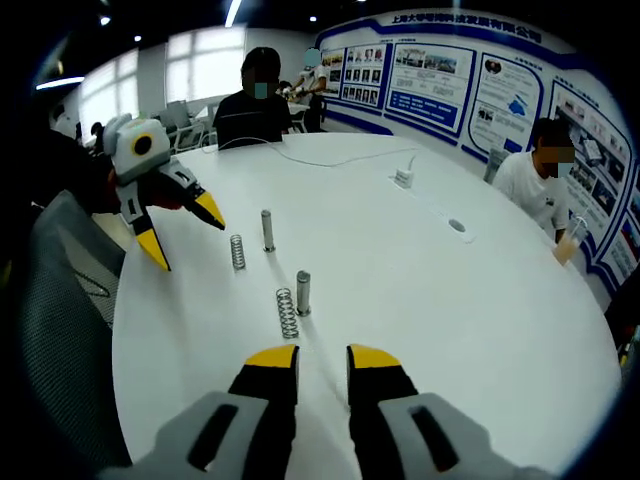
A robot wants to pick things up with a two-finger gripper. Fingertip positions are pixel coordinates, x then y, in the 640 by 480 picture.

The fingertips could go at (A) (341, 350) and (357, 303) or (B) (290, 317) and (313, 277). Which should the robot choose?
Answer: B

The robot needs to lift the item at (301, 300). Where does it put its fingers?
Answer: [[287, 286], [319, 307]]

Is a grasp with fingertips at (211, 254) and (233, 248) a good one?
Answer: No

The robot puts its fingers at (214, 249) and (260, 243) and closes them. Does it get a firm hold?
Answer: No

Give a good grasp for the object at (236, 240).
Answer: [[224, 250], [250, 246]]

